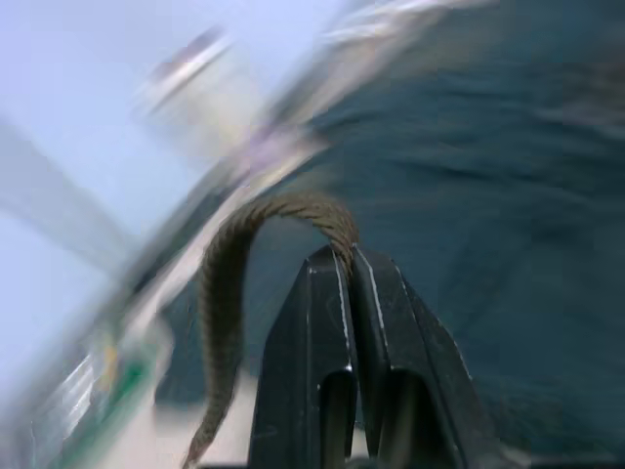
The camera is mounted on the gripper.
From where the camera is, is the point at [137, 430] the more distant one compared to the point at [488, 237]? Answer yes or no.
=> yes
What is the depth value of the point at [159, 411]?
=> Maybe 30.6 cm.
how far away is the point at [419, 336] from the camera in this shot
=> It's about 6.6 cm away.
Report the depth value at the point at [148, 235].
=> The camera is 60.6 cm from the point at [148, 235].
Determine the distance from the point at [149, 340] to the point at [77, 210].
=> Straight line: 26.8 cm.
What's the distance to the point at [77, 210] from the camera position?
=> Around 55.8 cm.
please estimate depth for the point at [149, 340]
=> Around 41.3 cm.
